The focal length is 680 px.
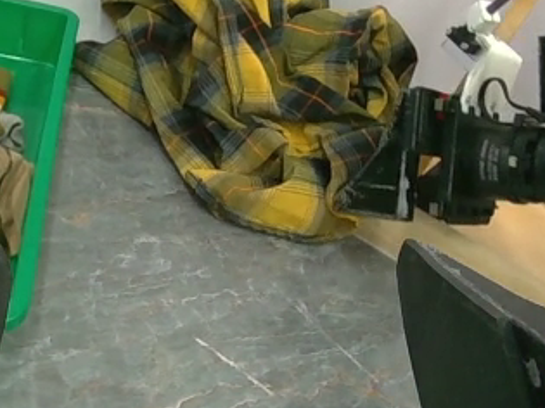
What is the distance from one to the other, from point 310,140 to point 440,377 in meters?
0.509

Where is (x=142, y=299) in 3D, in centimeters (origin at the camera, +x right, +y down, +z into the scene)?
(-9.6, 7.0, 49.5)

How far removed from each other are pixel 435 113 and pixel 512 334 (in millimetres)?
439

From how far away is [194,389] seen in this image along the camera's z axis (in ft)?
1.503

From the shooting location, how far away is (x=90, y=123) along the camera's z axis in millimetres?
619

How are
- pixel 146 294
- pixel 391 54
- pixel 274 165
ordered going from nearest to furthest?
pixel 146 294 → pixel 274 165 → pixel 391 54

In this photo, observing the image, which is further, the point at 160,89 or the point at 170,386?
the point at 160,89

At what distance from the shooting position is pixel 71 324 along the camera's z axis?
459 mm

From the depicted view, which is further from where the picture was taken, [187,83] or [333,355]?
[187,83]

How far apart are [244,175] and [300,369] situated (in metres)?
0.169

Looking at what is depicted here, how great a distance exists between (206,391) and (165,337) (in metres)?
0.048

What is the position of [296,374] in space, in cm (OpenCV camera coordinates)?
(1.6, 12.2, 49.7)

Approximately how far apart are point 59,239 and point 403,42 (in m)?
0.398

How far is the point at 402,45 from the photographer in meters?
0.697

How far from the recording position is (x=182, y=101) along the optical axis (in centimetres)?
62.3

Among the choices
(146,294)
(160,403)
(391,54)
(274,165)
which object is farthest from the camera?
(391,54)

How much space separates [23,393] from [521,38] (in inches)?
27.70

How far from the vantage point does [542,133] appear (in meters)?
0.487

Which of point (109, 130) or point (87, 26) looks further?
point (87, 26)

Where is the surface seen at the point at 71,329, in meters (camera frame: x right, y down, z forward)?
(-0.138, 0.086, 0.457)

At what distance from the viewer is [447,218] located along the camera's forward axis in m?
0.526

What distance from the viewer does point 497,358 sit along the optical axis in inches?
4.03

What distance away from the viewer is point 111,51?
64.3 cm
